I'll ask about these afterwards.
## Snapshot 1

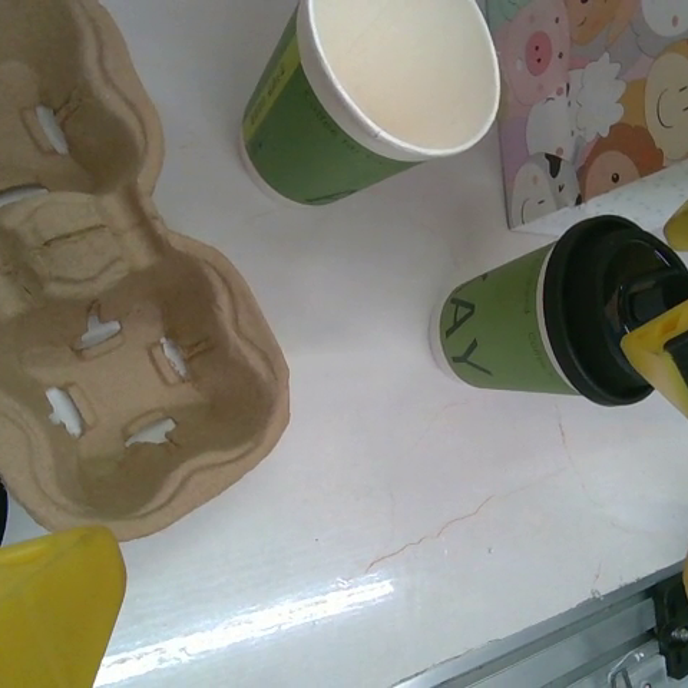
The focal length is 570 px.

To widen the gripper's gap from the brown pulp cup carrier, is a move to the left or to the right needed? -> right
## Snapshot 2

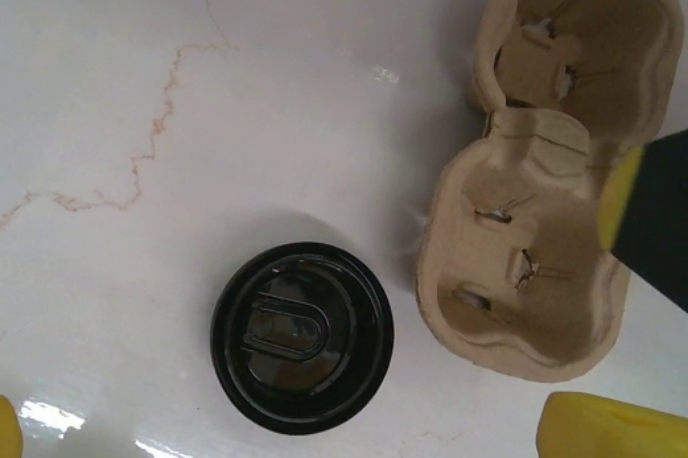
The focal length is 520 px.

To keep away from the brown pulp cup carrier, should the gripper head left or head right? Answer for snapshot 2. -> left
